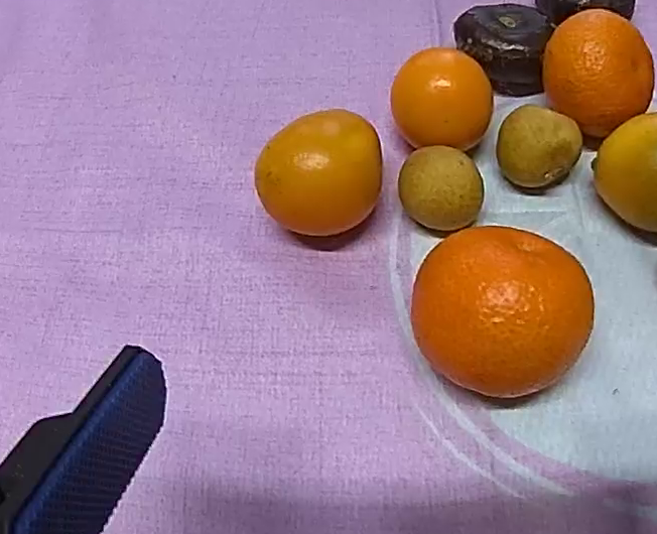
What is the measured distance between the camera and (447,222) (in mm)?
181

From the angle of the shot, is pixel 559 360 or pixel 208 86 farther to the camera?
pixel 208 86

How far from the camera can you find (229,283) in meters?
0.189

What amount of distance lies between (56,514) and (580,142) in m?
0.176

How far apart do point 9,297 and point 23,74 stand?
12.2 centimetres

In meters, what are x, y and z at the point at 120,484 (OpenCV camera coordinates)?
(-0.036, 0.037, 0.096)

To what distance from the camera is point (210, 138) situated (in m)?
0.222

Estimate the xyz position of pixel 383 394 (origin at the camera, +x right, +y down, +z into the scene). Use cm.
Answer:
(1.4, 3.5, 16.5)

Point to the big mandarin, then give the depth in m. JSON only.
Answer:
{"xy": [502, 309], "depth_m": 0.136}

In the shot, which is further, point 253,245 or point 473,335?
point 253,245

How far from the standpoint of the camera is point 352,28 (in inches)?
9.74

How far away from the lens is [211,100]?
9.16 inches

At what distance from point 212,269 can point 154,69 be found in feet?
0.351

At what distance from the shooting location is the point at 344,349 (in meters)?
0.173

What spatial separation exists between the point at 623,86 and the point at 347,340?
0.395ft

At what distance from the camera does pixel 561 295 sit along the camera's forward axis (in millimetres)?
136

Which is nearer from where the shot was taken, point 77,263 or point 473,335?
point 473,335

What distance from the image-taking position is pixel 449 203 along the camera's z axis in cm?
17.7
